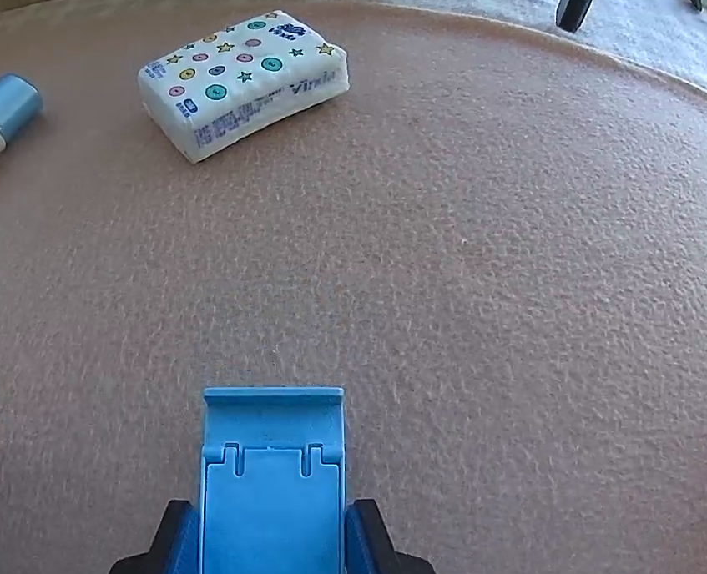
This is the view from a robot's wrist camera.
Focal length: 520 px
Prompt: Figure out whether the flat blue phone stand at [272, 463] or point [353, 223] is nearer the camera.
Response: The flat blue phone stand at [272, 463] is closer.

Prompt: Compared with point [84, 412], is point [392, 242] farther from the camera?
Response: Yes

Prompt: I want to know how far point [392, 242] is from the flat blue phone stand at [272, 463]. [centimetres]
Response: I get 8.7 cm.

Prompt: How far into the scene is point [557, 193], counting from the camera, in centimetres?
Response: Somewhere near 18.7 cm.

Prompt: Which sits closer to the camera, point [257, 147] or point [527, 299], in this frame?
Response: Point [527, 299] is closest.

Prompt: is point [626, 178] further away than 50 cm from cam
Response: No

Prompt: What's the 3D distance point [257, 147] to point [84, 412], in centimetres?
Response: Straight line: 12.1 cm.

